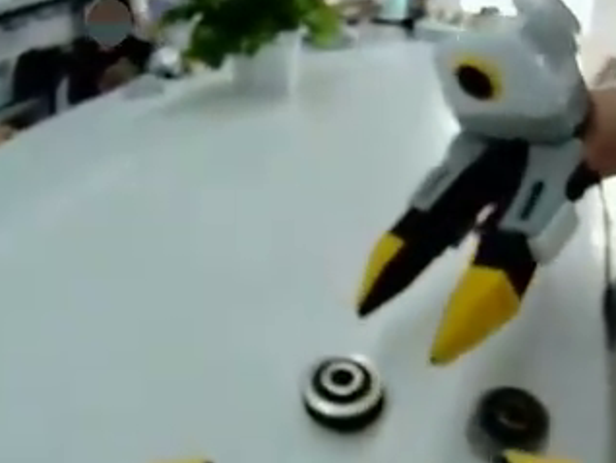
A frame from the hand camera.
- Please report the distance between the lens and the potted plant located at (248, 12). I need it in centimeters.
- Close to 63.8 cm.
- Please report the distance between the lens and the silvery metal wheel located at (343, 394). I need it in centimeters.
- Close to 19.5 cm.
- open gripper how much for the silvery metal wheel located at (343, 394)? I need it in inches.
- Around 1.6 in, I'd say.
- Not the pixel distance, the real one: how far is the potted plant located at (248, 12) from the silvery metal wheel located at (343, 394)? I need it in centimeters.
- ~72.3 cm
